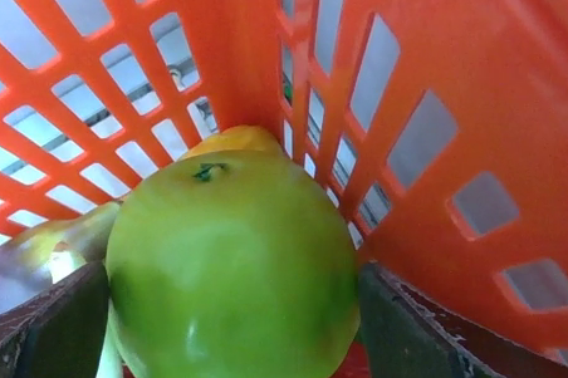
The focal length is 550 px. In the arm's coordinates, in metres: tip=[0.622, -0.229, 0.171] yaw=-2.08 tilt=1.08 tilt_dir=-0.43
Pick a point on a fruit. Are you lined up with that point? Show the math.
Fruit: pixel (230, 250)
Spot straight below the gripper: (233, 272)
Error right in the image ≈ 0.003 m
Error up in the image ≈ 0.004 m
Image right, in the arm's axes = (cos(yaw), sin(yaw)) = (cos(-2.08), sin(-2.08)) = (-0.487, -0.873)
Image up, in the arm's axes = (-sin(yaw), cos(yaw)) = (0.873, -0.487)
Move = error right * image right + error up * image up = 0.003 * (-0.487, -0.873) + 0.004 * (0.873, -0.487) = (0.002, -0.005) m
Goal = tip + move = (0.622, -0.229) + (0.002, -0.005) = (0.624, -0.234) m
Length of the move = sqrt(0.002^2 + (-0.005)^2) = 0.005 m
Lined up (within 0.02 m)? 0.005 < 0.02, so yes
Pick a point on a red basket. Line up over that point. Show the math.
Red basket: pixel (523, 55)
Spot straight below the gripper: (233, 272)
Error right in the image ≈ 0.046 m
Error up in the image ≈ 0.018 m
Image right, in the arm's axes = (cos(yaw), sin(yaw)) = (cos(-2.08), sin(-2.08)) = (-0.487, -0.873)
Image up, in the arm's axes = (-sin(yaw), cos(yaw)) = (0.873, -0.487)
Move = error right * image right + error up * image up = 0.046 * (-0.487, -0.873) + 0.018 * (0.873, -0.487) = (-0.007, -0.049) m
Goal = tip + move = (0.622, -0.229) + (-0.007, -0.049) = (0.615, -0.278) m
Length of the move = sqrt((-0.007)^2 + (-0.049)^2) = 0.049 m
Already lined up (within 0.02 m)? 0.049 >= 0.02, so no
